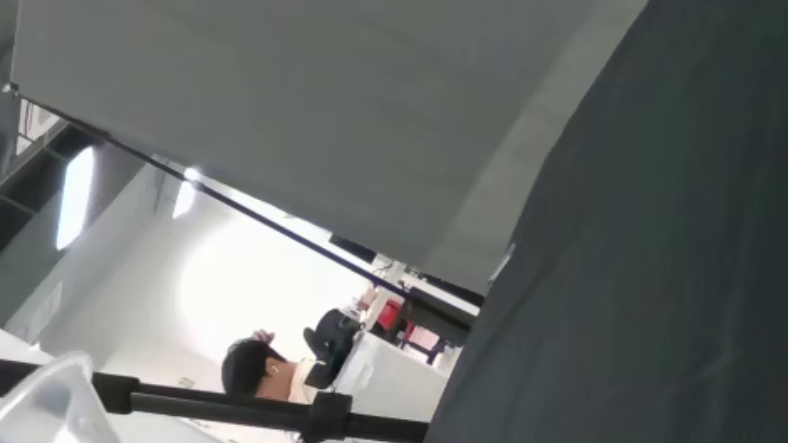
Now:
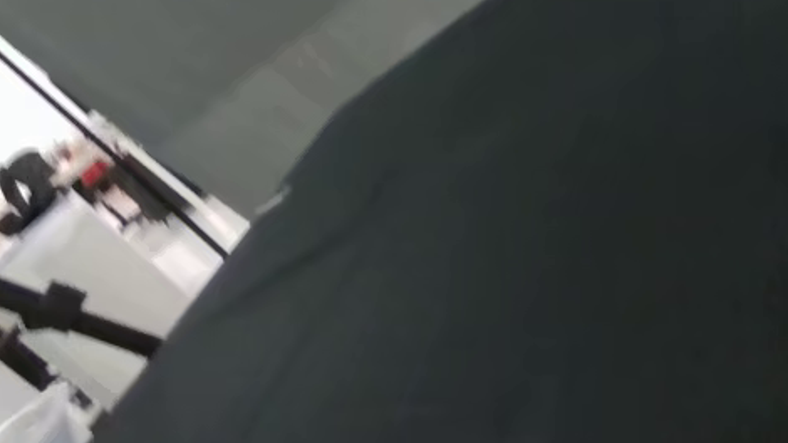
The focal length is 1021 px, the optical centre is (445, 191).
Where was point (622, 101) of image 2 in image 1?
[774, 0]
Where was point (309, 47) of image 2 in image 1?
[528, 124]
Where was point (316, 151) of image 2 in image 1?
[531, 200]
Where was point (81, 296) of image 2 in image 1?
[347, 399]
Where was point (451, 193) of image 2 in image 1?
[636, 170]
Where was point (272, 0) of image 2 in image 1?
[480, 92]
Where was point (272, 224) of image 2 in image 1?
[503, 278]
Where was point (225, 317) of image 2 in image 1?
[473, 376]
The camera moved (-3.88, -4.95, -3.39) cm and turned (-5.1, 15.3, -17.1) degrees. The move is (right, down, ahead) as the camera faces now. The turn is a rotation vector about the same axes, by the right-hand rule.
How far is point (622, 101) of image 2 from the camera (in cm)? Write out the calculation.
Match in image 1: (774, 0)
Lens distortion: small
Without the rotation = (774, 0) rotated by (5.1, -15.3, 17.1) degrees = (550, -19)
Disparity in y = -19 - 101 = -120 px
Pixels from centre = -19 - 191 = -210 px
Depth = (focal length · move down - pixels from centre · move ahead) / disparity = (1021 · (-4.95) - (-210) · (-3.39)) / (-120) = (-5053.95 - 711.9) / (-120) = -5765.85 / (-120) = 48.0 cm
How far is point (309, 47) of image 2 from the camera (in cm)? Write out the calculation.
Match in image 1: (528, 124)
Lens distortion: small
Without the rotation = (528, 124) rotated by (5.1, -15.3, 17.1) degrees = (287, 18)
Disparity in y = 18 - 47 = -29 px
Pixels from centre = 18 - 191 = -173 px
Depth = (focal length · move down - pixels from centre · move ahead) / disparity = (1021 · (-4.95) - (-173) · (-3.39)) / (-29) = (-5053.95 - 586.47) / (-29) = -5640.42 / (-29) = 194.5 cm
